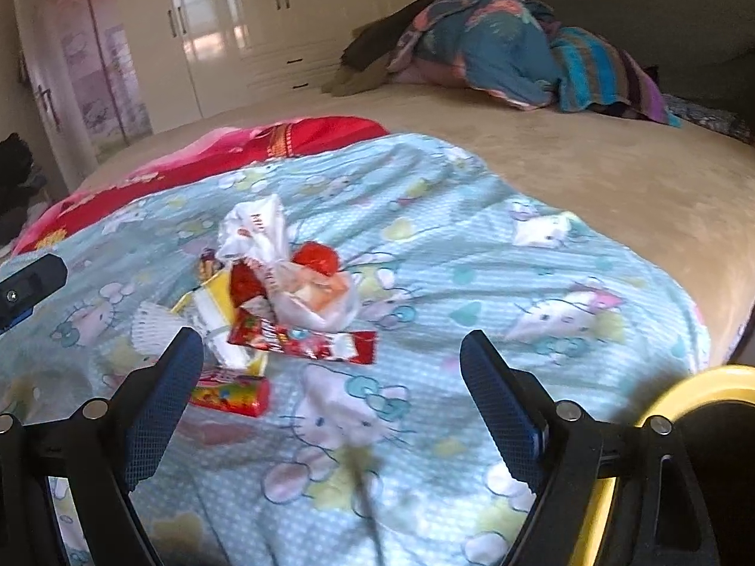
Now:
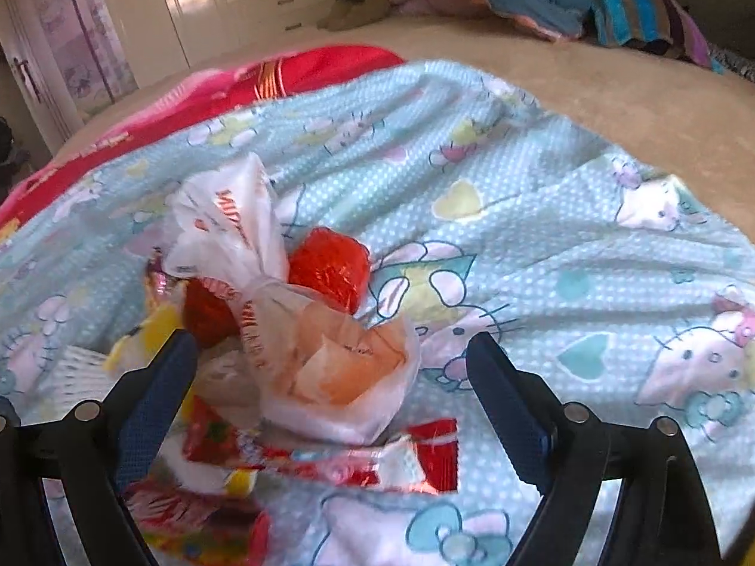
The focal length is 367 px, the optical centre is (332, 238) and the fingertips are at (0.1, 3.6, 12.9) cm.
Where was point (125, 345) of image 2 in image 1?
[189, 296]
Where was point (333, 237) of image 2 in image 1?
[318, 246]
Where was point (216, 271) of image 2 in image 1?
[252, 254]
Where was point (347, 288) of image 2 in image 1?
[325, 270]
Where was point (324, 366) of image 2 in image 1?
[306, 293]
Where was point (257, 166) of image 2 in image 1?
[277, 201]
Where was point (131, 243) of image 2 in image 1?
[182, 247]
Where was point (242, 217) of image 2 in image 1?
[267, 230]
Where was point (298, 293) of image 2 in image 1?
[296, 265]
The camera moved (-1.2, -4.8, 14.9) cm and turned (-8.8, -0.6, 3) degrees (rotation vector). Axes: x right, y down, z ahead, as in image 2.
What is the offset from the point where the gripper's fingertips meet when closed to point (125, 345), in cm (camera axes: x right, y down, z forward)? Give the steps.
In image 1: (189, 296)
Lens distortion: too large to triangulate
Depth by eye ≈ 16.7 cm
Right of the camera ≈ -11.1 cm
Down from the camera ≈ 5.7 cm
From the fingertips = (right, down, depth) − fingertips = (-11.1, 5.7, 16.7) − (0.1, 3.6, 12.9) = (-11.2, 2.1, 3.8) cm
Between the fingers? no
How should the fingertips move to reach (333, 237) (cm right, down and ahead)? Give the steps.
In image 1: (318, 246)
Lens distortion: small
Without the rotation = (318, 246) rotated by (8.8, 0.6, -3) degrees = (321, 190)
Disparity in y = 190 − 237 = -47 px
Pixels from centre = 190 − 238 = -48 px
Depth = (focal length × move down − pixels from centre × move ahead) / disparity = (367 × (-4.8) − (-48) × 14.9) / (-47) = (-1761.6 − (-715.2)) / (-47) = -1046.4 / (-47) = 22.3 cm
Right of the camera = (x − centre x) × depth / focal length = (333 − 332) × 22.3 / 367 = 0.1 cm
Down from the camera = (y − centre y) × depth / focal length = (237 − 238) × 22.3 / 367 = -0.1 cm
From the fingertips = (right, down, depth) − fingertips = (0.1, -0.1, 22.3) − (0.1, 3.6, 12.9) = (0.0, -3.7, 9.4) cm
Between the fingers? no
